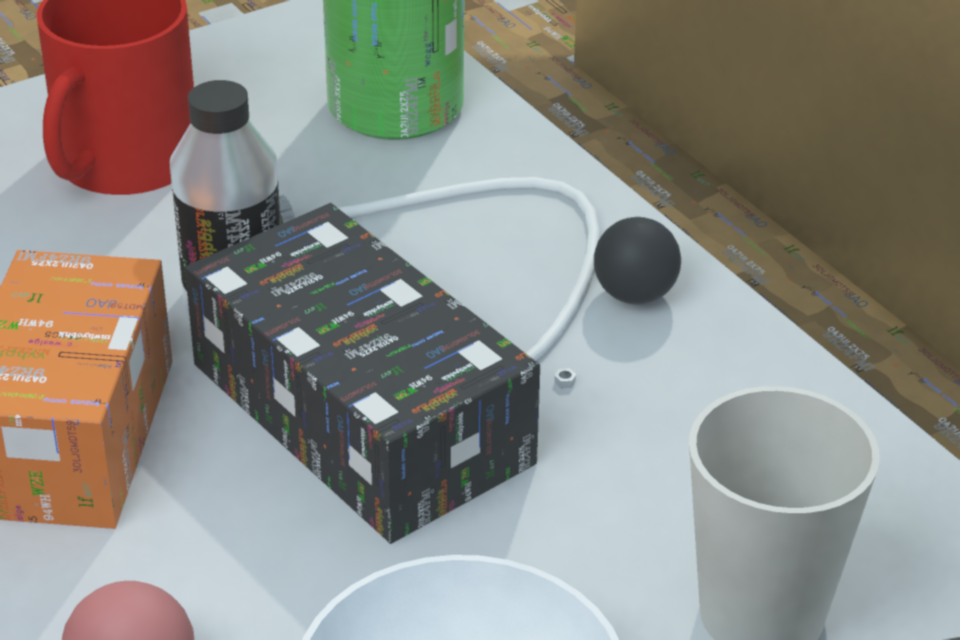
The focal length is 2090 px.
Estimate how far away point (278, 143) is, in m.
1.244
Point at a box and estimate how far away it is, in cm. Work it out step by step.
Position in the image: (364, 369)
Endpoints: (235, 244), (498, 484)
Span in the image = sqrt((498 - 235)**2 + (484 - 244)**2) = 356 px
Real span ~ 18.2 cm
Distance from the camera = focal length * real span / span in the image = 2090 * 18.2 / 356 = 106.8 cm
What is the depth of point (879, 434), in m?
1.044
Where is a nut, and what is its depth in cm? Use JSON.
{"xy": [567, 375], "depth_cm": 107.4}
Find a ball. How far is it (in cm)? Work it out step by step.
Position in the image: (637, 260)
Endpoints: (593, 260), (681, 260)
Span in the image = 681 - 593 = 88 px
Real span ~ 4.6 cm
Distance from the camera = focal length * real span / span in the image = 2090 * 4.6 / 88 = 109.2 cm
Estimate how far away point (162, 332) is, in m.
1.054
